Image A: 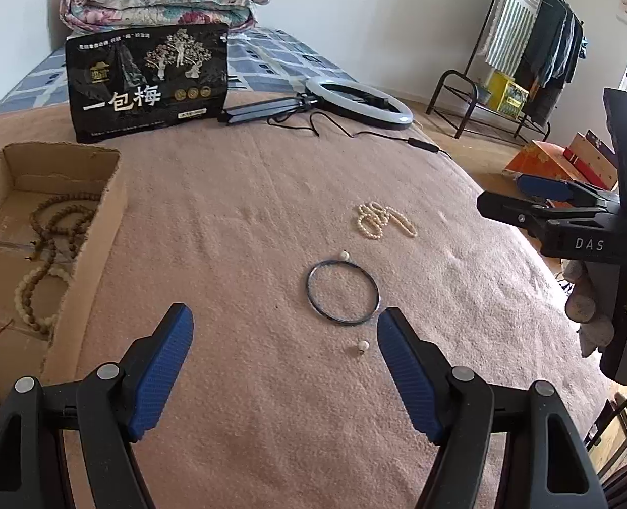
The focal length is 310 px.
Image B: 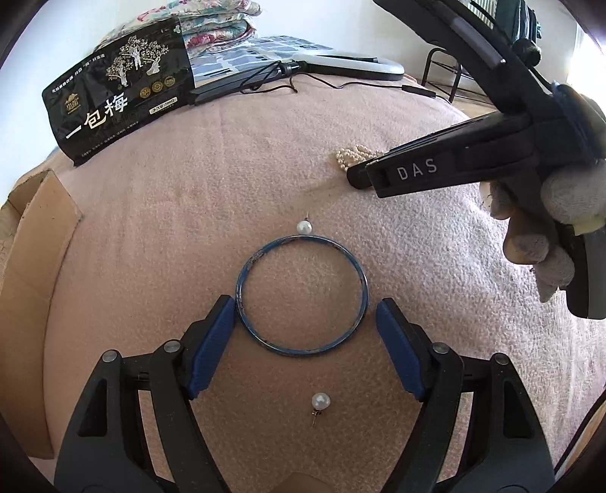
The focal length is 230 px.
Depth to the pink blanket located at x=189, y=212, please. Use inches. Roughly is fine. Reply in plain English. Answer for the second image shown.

Its depth is about 6 inches.

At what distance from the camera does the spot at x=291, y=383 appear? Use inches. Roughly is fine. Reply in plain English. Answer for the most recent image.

The depth is 4 inches.

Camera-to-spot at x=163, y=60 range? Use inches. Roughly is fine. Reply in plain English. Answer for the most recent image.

Looks like 8 inches.

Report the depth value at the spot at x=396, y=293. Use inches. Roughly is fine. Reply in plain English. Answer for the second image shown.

Looks like 5 inches.

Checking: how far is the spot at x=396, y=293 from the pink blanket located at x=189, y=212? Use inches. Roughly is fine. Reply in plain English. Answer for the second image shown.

It's about 6 inches.

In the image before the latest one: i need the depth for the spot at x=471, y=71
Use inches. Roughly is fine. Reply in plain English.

66 inches from the camera.

